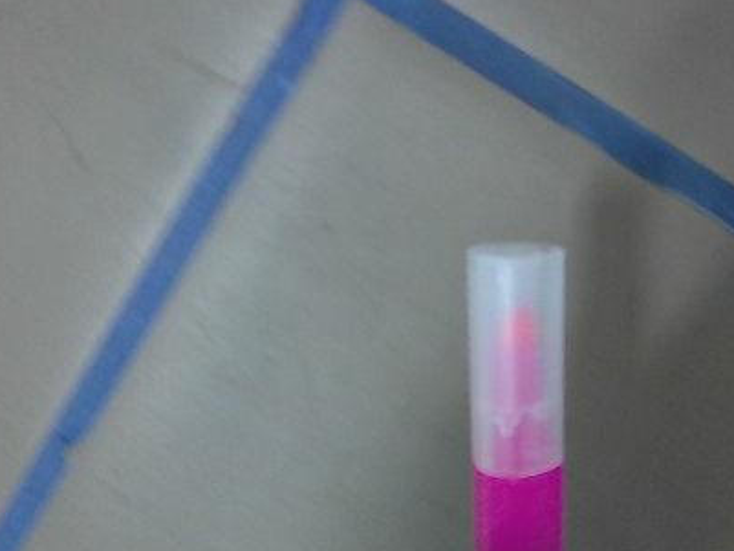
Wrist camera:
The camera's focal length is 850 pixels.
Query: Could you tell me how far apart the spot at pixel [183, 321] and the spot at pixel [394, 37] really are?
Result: My estimate is 9.5 centimeters.
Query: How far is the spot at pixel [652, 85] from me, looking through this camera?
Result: It's about 19.8 centimeters away.
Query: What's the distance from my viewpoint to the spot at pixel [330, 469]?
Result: It's about 24.0 centimeters away.
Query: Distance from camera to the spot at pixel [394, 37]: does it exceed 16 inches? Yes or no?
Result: No.
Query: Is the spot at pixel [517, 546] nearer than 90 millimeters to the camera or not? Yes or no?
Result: No.
